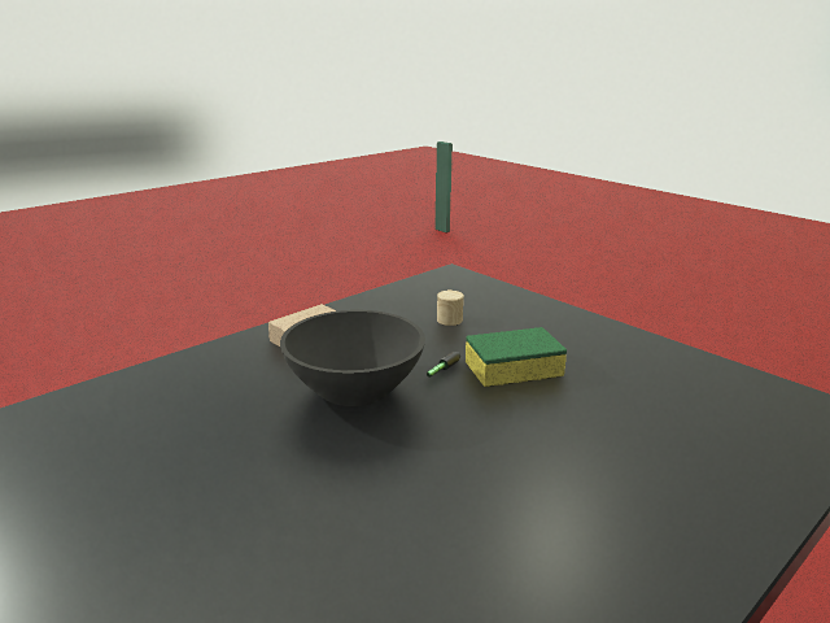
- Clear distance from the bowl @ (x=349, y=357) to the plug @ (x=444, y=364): 1.1in
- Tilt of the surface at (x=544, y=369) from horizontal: 90°
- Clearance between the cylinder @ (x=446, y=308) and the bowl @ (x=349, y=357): 4.7in
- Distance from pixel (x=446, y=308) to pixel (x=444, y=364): 4.8in
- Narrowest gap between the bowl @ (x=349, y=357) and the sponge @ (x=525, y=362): 2.5in
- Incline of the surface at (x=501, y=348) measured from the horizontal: 0°
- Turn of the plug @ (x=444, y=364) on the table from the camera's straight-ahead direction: 36°
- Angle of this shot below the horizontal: 23°
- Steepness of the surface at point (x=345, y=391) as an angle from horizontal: 57°
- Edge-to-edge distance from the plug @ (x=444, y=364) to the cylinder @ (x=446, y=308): 3.6in
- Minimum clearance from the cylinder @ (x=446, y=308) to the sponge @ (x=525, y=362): 3.8in
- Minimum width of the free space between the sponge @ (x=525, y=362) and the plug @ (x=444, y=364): 0.2in
